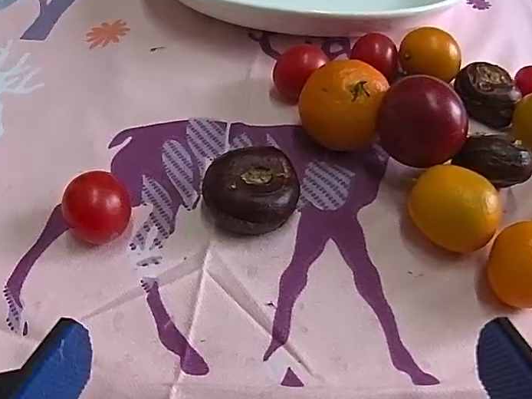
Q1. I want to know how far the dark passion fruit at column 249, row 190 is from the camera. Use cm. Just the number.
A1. 19.2

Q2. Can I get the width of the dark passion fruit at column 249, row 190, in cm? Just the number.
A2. 4.0

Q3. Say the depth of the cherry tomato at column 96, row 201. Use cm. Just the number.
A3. 18.0

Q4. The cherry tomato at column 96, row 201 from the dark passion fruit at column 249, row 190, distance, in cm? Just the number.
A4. 6.3

